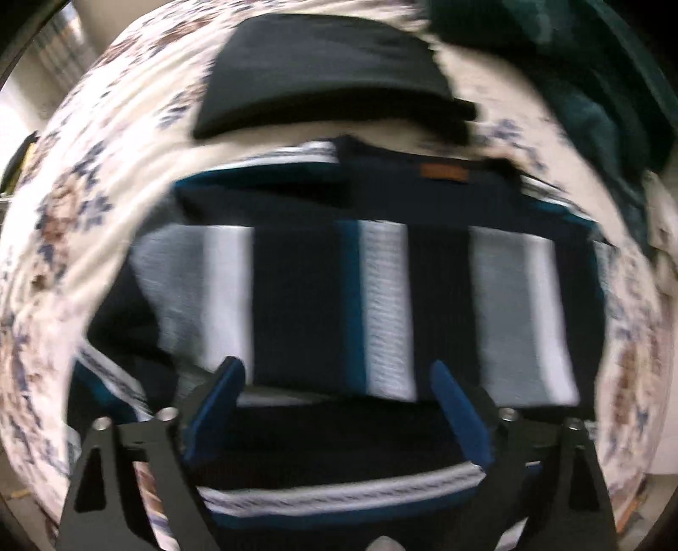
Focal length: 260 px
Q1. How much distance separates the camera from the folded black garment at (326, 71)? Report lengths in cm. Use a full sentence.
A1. The scene depth at the folded black garment at (326, 71) is 20.3cm.

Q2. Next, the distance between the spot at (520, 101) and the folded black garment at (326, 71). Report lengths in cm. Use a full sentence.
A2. A string stretched from the spot at (520, 101) to the folded black garment at (326, 71) would measure 33.8cm.

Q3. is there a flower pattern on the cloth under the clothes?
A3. yes, it has a floral print.

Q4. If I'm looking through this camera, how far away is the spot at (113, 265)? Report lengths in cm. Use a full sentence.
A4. In this image, the depth of the spot at (113, 265) is roughly 20.4cm.

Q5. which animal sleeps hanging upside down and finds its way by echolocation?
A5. that would be a bat.

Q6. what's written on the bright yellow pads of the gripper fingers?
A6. the pads on the gripper fingers are blue, not yellow, and i can't see any writing on them.

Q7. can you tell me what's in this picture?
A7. a gripper with two blue-padded fingers is over a dark striped sweater partly folded on a floral bedspread, with a folded black cloth item above it and some dark green fabric at the top right.

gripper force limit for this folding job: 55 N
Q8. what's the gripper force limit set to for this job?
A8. the gripper force limit is 55 N.

